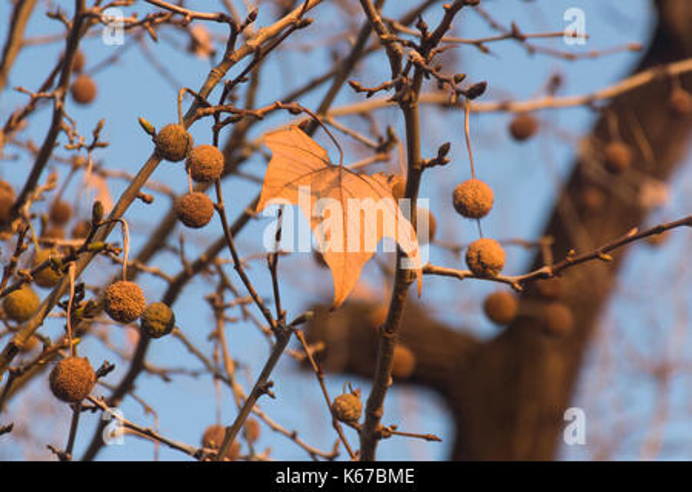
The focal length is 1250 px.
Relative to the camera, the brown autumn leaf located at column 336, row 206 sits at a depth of 28.2 in.
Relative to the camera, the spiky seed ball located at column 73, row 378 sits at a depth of 27.0 in.
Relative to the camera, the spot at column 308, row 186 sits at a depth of 28.6 in.
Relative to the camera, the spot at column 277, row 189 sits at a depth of 28.1 in.
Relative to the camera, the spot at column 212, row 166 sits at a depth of 27.8 in.
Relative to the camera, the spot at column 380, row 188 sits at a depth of 29.1 in.
